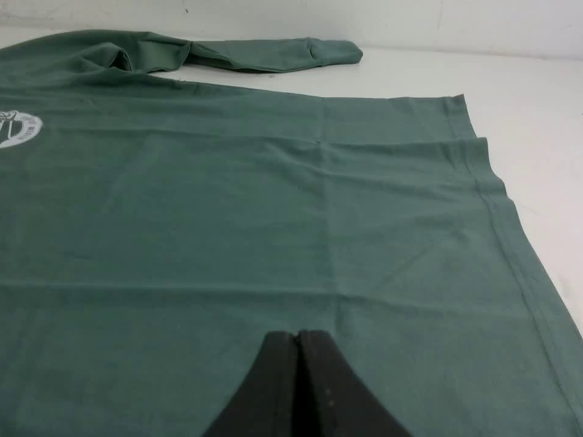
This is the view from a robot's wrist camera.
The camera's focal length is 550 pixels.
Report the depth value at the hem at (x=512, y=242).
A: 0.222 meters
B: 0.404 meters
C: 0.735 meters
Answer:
B: 0.404 meters
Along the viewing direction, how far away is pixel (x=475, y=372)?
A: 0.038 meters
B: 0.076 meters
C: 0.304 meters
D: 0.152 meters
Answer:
C: 0.304 meters
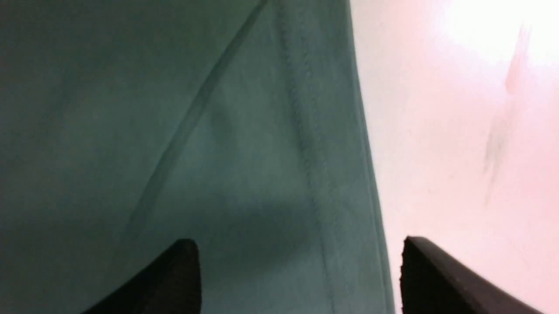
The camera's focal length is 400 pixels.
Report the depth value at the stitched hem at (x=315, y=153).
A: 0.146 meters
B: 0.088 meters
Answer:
A: 0.146 meters
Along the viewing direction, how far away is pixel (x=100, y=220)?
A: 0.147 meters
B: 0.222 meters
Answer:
A: 0.147 meters
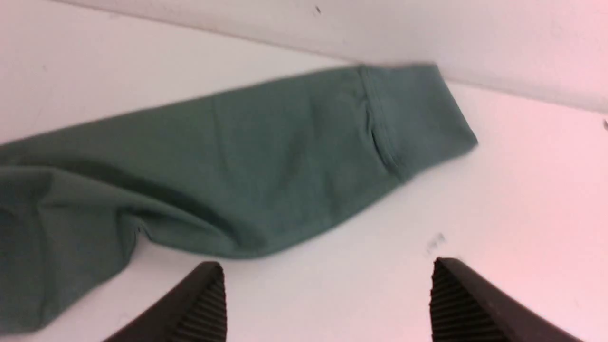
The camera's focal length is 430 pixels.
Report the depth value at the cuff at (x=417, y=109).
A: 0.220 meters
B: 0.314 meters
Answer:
B: 0.314 meters
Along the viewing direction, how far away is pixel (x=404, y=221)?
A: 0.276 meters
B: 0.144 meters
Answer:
A: 0.276 meters
